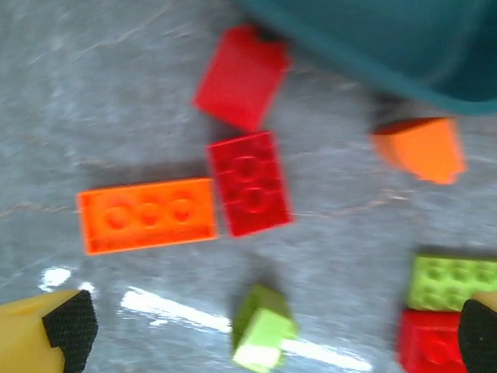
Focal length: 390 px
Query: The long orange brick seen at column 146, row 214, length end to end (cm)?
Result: Best guess, 6.5 centimetres.
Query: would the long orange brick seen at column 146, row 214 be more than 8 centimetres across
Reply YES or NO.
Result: NO
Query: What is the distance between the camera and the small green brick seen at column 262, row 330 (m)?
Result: Roughly 0.188 metres.
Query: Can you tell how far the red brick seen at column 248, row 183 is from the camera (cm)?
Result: That's 19.0 centimetres.
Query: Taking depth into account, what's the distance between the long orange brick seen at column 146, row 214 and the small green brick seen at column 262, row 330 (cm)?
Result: ~8.1 centimetres
